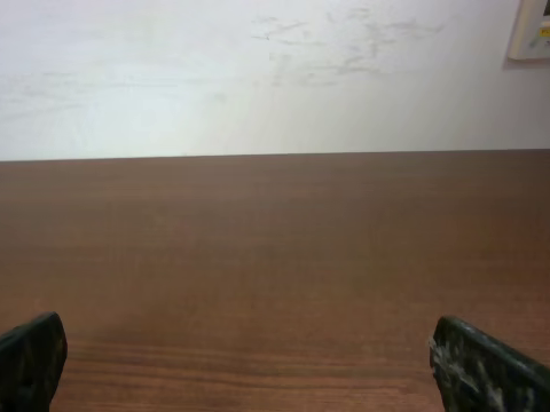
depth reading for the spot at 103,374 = 272 mm
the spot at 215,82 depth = 566 mm
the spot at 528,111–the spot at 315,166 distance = 338 mm
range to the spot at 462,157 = 605 mm
